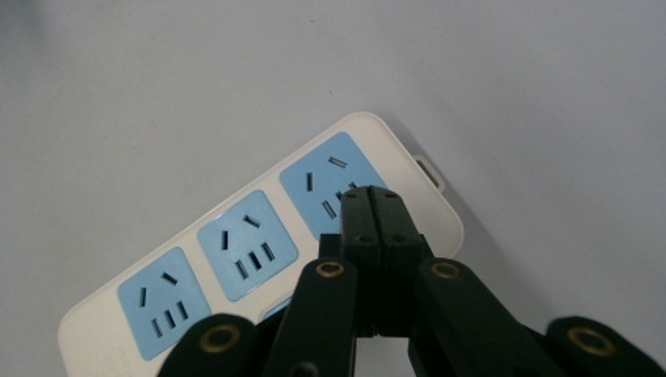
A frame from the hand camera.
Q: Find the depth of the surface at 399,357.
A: 5.5 inches
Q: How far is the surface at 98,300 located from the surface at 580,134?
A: 8.6 inches
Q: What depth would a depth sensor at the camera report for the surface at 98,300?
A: 5.6 inches
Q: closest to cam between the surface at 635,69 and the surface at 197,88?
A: the surface at 635,69
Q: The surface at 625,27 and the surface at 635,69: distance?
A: 0.8 inches
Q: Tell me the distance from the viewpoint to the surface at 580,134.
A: 5.8 inches
